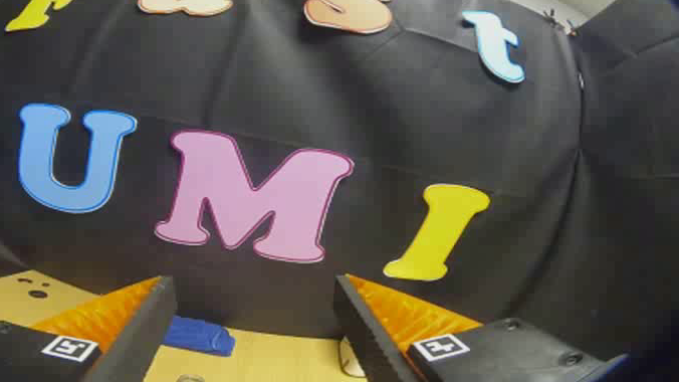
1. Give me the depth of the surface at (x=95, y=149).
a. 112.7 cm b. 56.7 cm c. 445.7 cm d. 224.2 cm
b.
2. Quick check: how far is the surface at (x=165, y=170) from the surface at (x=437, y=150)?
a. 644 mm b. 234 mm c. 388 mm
a.
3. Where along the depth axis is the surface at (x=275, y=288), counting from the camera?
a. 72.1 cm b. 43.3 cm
a.
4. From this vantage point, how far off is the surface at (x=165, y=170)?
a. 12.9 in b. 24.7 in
b.
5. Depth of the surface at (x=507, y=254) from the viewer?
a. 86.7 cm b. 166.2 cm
a.
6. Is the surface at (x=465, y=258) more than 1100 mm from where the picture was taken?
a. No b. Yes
a.
